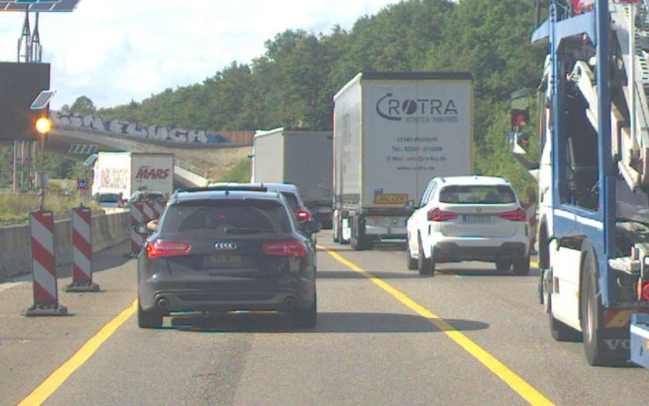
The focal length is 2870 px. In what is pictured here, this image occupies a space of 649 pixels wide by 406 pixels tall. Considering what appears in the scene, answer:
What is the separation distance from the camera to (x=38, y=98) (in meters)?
76.0

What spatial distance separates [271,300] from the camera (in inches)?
1127

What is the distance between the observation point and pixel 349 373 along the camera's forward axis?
22.6 m

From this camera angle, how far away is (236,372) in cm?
2276

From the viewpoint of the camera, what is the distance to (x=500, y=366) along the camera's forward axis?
23.5 m

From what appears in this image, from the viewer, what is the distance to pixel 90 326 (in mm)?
29784

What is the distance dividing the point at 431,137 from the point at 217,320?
111ft

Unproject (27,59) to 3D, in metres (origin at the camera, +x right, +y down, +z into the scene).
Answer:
(-7.86, -3.75, 76.07)

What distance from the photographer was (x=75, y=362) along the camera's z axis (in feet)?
78.9

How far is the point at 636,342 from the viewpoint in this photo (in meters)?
22.5

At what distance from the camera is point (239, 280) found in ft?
93.8

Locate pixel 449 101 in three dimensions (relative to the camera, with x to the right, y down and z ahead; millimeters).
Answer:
(2815, -2289, 64927)

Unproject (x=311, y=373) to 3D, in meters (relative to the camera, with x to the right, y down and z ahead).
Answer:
(-0.10, 1.34, 22.72)
